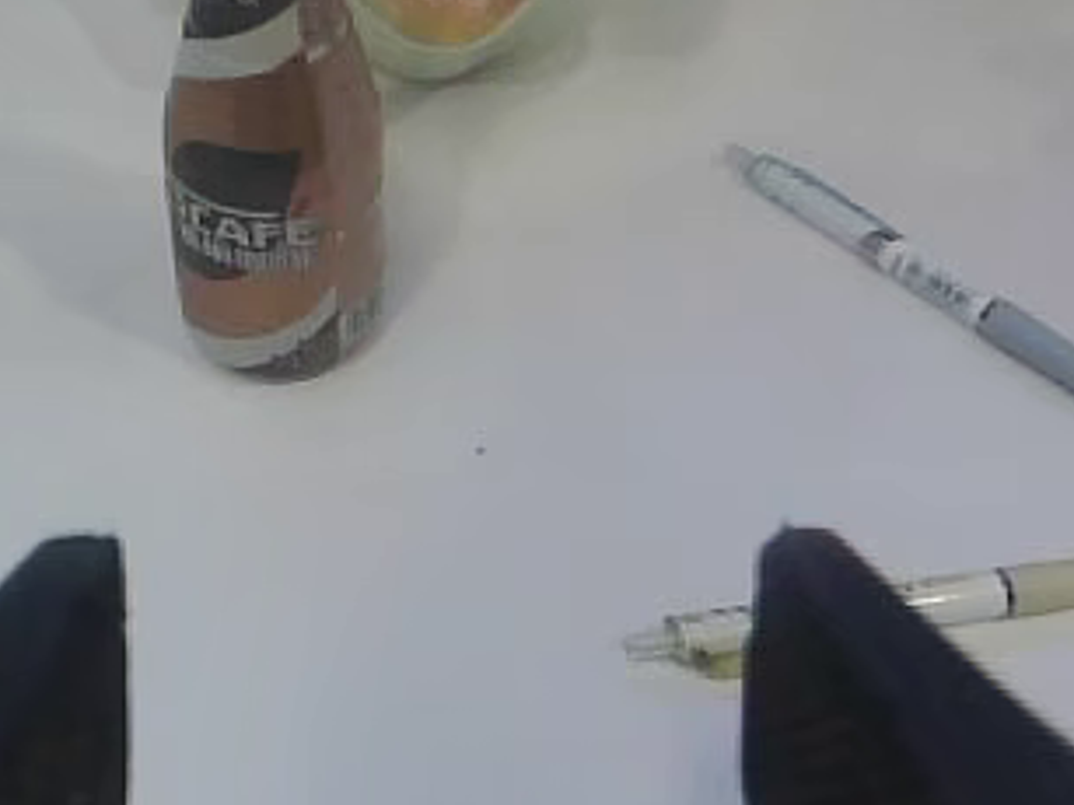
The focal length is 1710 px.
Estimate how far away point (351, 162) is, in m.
0.434
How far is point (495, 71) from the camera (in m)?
0.575
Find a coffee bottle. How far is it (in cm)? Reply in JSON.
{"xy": [274, 103], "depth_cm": 41.2}
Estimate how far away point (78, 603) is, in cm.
10.5
